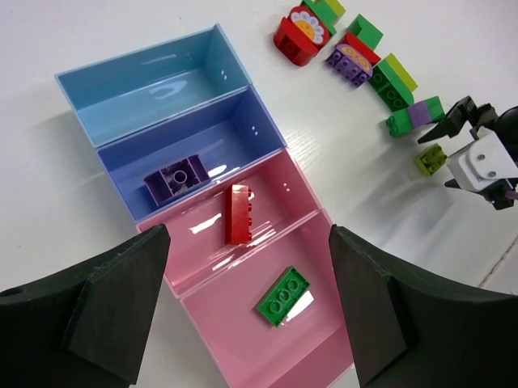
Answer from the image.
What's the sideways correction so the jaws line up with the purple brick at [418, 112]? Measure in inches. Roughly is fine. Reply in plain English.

The left/right gap between the gripper fingers and the purple brick at [418, 112] measures 9 in to the right.

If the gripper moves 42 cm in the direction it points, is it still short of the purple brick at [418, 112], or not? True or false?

false

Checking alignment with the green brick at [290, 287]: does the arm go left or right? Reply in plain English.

Horizontally, the green brick at [290, 287] is offset from the gripper to the right.

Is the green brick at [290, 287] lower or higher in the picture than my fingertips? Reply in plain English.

In the picture, the green brick at [290, 287] appears lower than the fingertips.

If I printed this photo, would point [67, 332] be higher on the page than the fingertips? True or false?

False.

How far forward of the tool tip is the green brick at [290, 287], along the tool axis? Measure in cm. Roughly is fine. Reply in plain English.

The forward offset of the green brick at [290, 287] from the gripper's fingertips along the approach axis is 7 cm.

